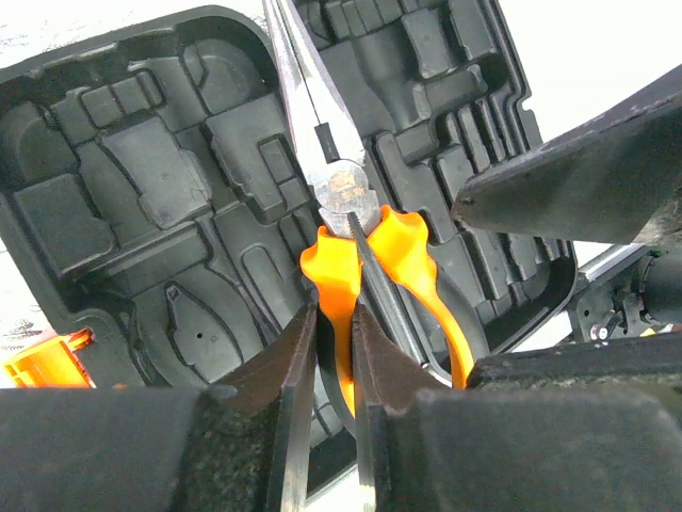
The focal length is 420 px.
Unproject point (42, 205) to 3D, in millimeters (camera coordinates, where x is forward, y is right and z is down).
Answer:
(175, -129, -24)

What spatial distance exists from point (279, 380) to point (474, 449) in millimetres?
56

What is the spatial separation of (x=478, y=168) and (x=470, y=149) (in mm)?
13

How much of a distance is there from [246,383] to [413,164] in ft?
0.68

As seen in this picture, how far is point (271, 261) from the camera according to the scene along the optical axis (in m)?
0.24

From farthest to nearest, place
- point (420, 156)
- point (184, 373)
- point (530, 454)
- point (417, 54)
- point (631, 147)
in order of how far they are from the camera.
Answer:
1. point (420, 156)
2. point (417, 54)
3. point (184, 373)
4. point (631, 147)
5. point (530, 454)

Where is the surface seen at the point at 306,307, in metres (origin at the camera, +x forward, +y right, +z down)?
(0.140, -0.012, 0.016)

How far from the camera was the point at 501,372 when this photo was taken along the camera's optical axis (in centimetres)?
7.9

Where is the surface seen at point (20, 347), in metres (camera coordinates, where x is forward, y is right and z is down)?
(0.198, -0.156, 0.041)

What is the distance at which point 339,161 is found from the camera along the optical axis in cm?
11.6

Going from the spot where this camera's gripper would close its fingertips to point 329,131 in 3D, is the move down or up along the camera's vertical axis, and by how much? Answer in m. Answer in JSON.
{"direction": "up", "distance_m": 0.054}

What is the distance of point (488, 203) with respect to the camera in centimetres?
11.8

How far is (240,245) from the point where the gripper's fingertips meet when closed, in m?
0.10

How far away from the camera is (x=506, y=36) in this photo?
10.36 inches

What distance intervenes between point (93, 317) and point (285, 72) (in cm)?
14.0

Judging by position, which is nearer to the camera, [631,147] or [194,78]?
[631,147]

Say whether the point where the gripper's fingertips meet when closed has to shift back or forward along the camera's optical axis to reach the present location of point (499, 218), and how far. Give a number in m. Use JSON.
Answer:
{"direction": "back", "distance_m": 0.028}

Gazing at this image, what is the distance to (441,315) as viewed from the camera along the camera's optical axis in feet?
0.44

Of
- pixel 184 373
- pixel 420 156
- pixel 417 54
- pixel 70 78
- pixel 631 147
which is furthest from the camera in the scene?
pixel 420 156

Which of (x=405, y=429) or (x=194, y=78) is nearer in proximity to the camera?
(x=405, y=429)

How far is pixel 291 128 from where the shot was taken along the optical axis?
11.4 centimetres

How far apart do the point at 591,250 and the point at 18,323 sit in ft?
1.35

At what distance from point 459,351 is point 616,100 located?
13.42 inches

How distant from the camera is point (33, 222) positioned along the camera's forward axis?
173mm

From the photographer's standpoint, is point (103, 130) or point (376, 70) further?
point (376, 70)

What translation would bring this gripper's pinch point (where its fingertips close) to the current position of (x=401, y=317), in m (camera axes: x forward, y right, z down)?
(0.096, 0.038, 0.014)

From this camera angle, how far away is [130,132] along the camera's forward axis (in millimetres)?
188
